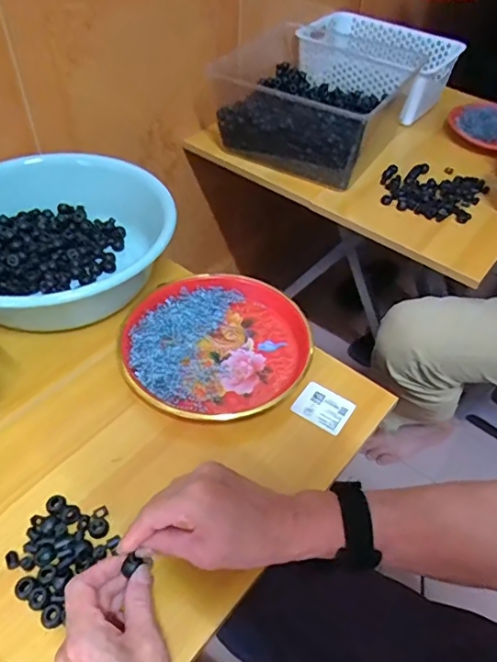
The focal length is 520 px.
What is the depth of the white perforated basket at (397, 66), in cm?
105.5
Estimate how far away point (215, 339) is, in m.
0.60
